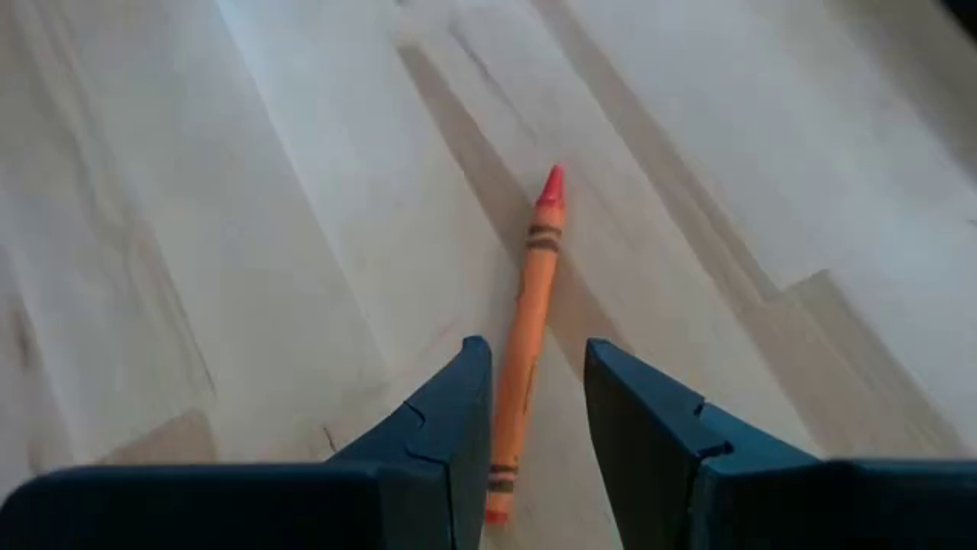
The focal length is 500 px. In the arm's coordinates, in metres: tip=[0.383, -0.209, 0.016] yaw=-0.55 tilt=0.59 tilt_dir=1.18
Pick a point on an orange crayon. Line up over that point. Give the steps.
Orange crayon: at (525, 330)
Going straight down, the gripper lands at: (546, 363)
Offset right in the image ≈ -0.006 m
Offset up in the image ≈ 0.008 m
Image right, in the arm's axes = (cos(yaw), sin(yaw)) = (cos(-0.55), sin(-0.55)) = (0.853, -0.523)
Image up, in the arm's axes = (-sin(yaw), cos(yaw)) = (0.523, 0.853)
Move = offset right × image right + offset up × image up = -0.006 × (0.853, -0.523) + 0.008 × (0.523, 0.853) = (-0.001, 0.010) m
Target = tip + move = (0.383, -0.209) + (-0.001, 0.010) = (0.382, -0.199) m
Length of the move = √((-0.001)² + 0.010²) = 0.010 m
Already lined up (within 0.02 m)? 0.010 < 0.02, so yes
